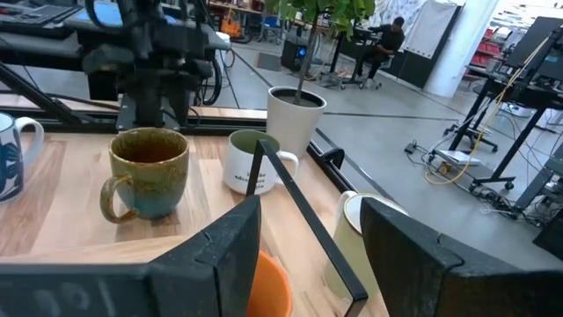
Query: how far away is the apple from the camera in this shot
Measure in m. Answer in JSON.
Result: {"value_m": null}
Query: How far from the camera would you say the point at column 405, row 157 is? Measure in m. Answer in JSON.
Result: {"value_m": 3.10}
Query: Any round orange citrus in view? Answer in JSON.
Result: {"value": false}
Query: Any orange mug in view? Answer in JSON.
Result: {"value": true}
